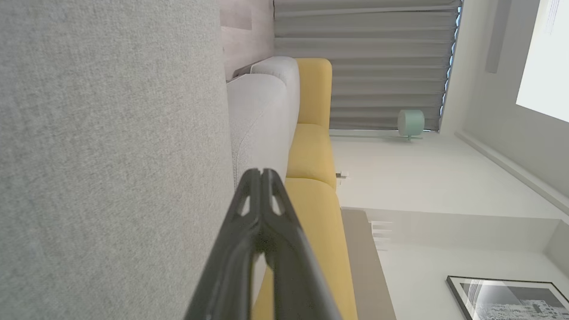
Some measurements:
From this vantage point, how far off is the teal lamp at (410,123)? ~10.8 feet.
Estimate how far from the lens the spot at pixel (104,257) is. ~0.5 feet.
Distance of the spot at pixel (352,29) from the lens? ~11.2 feet.
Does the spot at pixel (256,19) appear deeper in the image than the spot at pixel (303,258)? Yes.
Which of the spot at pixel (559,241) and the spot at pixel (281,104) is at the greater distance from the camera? The spot at pixel (559,241).
